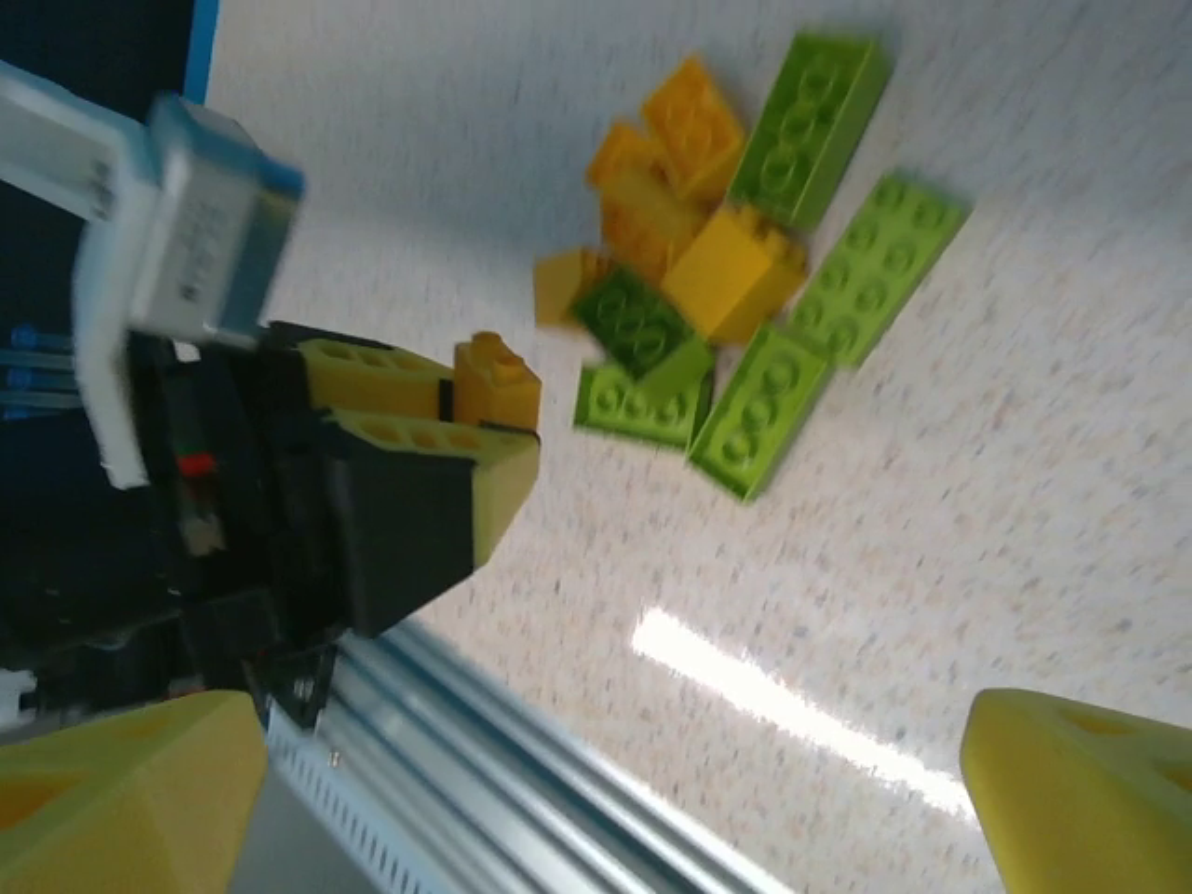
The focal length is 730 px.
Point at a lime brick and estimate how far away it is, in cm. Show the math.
Pixel: (907, 222)
Edge pixels: (841, 242), (912, 292)
Size in pixels = sqrt((912 - 841)**2 + (292 - 242)**2) = 87 px
Real size ~ 3.1 cm
Distance from the camera = focal length * real size / size in pixels = 730 * 3.1 / 87 = 26.0 cm
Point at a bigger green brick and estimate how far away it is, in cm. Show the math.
Pixel: (829, 84)
Edge pixels: (766, 104), (856, 144)
Size in pixels = sqrt((856 - 766)**2 + (144 - 104)**2) = 98 px
Real size ~ 3.6 cm
Distance from the camera = focal length * real size / size in pixels = 730 * 3.6 / 98 = 26.8 cm
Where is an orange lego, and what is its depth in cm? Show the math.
Pixel: (690, 116)
Edge pixels: (665, 152), (730, 112)
Size in pixels = sqrt((730 - 665)**2 + (152 - 112)**2) = 76 px
Real size ~ 3.1 cm
Distance from the camera = focal length * real size / size in pixels = 730 * 3.1 / 76 = 29.8 cm
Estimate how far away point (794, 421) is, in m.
0.27
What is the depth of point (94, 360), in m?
0.14
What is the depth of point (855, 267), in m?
0.26
